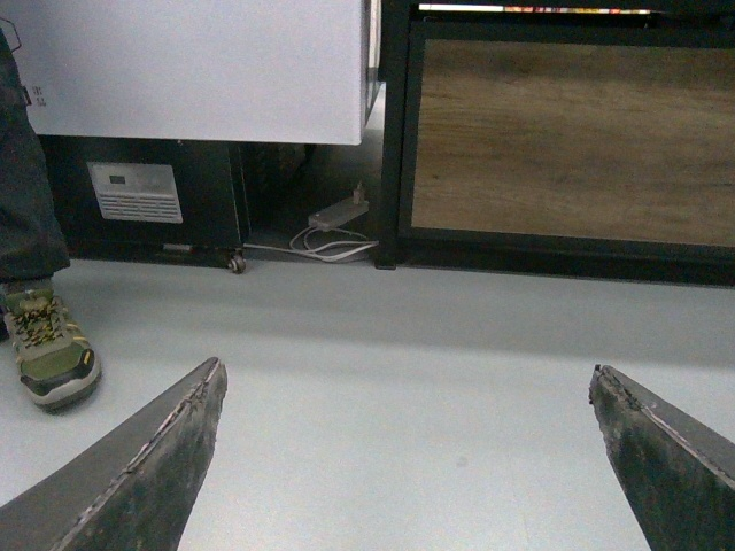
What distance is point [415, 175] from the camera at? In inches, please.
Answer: 40.7 inches.
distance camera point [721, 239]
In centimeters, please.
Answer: 106.2 centimeters.
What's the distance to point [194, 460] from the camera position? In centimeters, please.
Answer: 8.6 centimeters.
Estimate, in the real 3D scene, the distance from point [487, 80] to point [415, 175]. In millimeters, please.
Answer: 242 millimeters.
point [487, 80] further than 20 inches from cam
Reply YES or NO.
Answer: YES.
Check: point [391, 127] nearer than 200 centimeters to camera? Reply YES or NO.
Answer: YES.
